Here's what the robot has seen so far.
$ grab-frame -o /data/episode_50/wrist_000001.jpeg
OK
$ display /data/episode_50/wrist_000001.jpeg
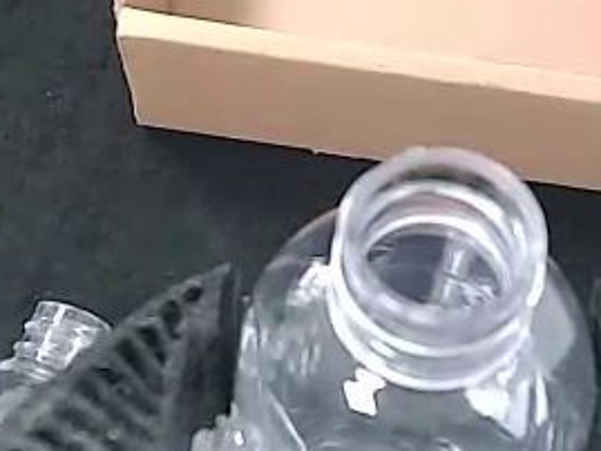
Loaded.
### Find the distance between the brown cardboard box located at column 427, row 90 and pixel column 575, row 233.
7.1 cm

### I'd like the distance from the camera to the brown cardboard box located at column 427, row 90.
23.2 cm

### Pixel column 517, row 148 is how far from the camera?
25.6 cm

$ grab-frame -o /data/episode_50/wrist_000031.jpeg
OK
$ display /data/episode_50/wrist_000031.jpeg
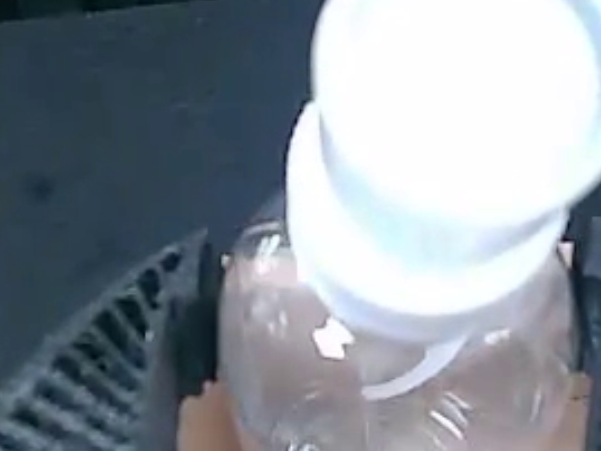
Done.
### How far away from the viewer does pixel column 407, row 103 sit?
7.8 cm

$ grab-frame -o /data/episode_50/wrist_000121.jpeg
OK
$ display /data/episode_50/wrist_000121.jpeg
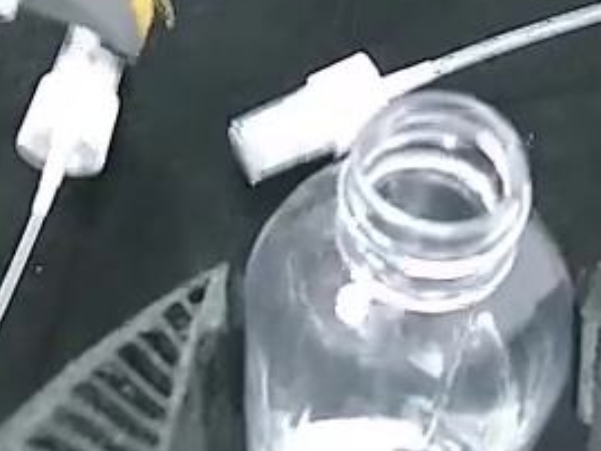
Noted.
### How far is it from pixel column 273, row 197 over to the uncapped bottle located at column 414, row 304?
16.5 cm

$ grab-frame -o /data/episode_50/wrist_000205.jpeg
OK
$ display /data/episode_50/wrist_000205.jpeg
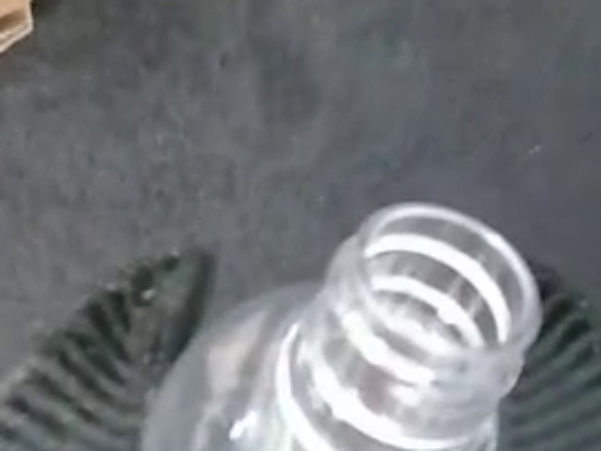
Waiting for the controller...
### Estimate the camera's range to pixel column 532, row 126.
20.1 cm

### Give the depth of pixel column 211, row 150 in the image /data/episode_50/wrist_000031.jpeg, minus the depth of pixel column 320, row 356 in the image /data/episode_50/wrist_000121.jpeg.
16.2 cm

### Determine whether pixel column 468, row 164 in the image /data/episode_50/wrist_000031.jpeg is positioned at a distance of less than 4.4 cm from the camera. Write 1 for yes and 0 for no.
0

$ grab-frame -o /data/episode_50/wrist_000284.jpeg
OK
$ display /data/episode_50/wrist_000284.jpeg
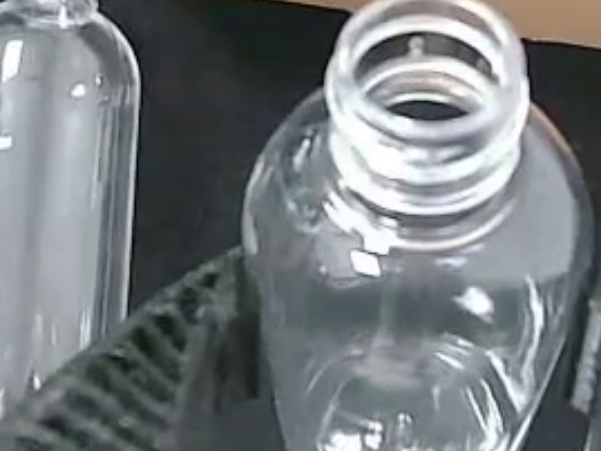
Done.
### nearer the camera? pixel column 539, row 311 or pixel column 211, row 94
pixel column 539, row 311

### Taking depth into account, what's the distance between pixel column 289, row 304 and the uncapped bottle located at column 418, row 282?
1.8 cm

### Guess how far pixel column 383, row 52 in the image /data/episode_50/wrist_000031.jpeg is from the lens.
7.8 cm

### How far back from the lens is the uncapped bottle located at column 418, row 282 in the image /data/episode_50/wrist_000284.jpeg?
11.7 cm

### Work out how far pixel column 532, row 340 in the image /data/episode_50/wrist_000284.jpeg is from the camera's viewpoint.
12.3 cm

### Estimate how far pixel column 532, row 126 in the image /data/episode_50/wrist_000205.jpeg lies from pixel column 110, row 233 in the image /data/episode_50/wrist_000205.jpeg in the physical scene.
8.9 cm

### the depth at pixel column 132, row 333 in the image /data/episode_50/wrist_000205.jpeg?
11.3 cm

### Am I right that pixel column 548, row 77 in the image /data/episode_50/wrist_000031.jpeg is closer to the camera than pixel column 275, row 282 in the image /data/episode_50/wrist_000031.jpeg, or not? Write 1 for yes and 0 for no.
1

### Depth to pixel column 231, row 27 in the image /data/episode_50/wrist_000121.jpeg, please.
29.4 cm

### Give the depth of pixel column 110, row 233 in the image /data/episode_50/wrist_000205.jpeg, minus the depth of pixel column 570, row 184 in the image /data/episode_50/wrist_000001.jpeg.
-6.3 cm

